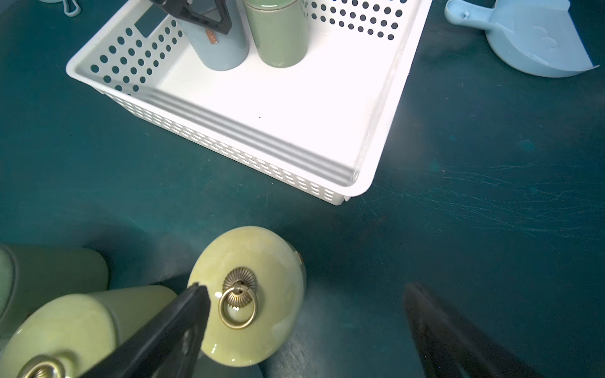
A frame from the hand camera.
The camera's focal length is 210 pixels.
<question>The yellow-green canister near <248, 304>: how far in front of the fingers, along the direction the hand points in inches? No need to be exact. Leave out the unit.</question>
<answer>1</answer>
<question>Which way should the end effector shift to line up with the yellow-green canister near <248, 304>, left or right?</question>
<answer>left</answer>
